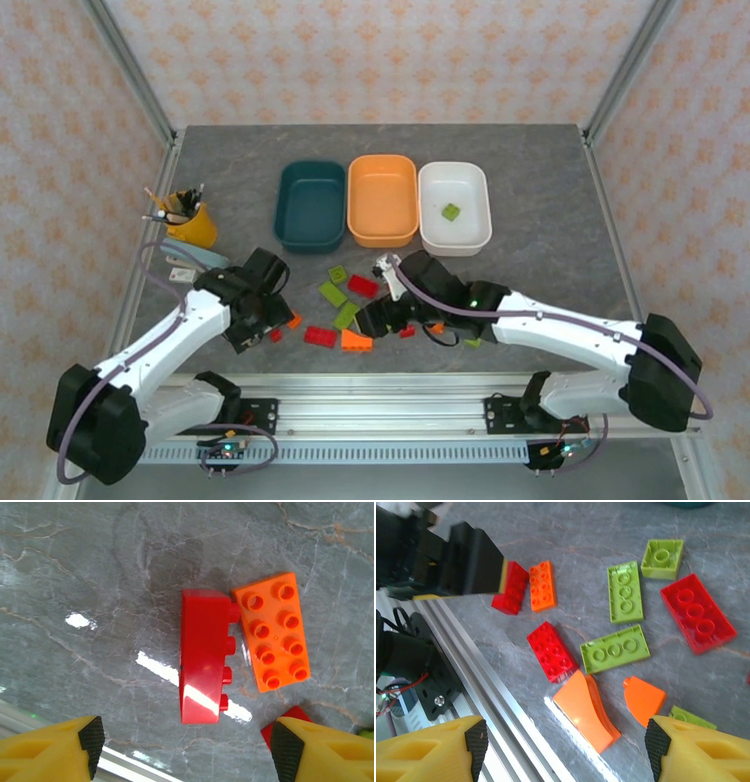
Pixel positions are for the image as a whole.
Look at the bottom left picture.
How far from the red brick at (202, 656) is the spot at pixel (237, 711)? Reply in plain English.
The distance separating the spot at pixel (237, 711) and the red brick at (202, 656) is roughly 68 millimetres.
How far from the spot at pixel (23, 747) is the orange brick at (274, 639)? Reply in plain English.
The distance separating the orange brick at (274, 639) and the spot at pixel (23, 747) is roughly 118 millimetres.
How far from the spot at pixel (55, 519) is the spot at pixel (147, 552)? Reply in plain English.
The distance separating the spot at pixel (147, 552) and the spot at pixel (55, 519) is roughly 46 millimetres.
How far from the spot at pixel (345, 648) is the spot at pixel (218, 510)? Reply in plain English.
The distance separating the spot at pixel (218, 510) and the spot at pixel (345, 648) is roughly 111 millimetres.
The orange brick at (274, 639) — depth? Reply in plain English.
In this image, the depth of the orange brick at (274, 639) is roughly 126 millimetres.
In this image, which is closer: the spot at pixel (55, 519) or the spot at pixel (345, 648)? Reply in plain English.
Between the spot at pixel (55, 519) and the spot at pixel (345, 648), the one that comes first in depth is the spot at pixel (55, 519).
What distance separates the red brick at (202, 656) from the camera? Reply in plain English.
The camera is separated from the red brick at (202, 656) by 103 millimetres.
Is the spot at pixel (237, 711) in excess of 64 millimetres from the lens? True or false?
true
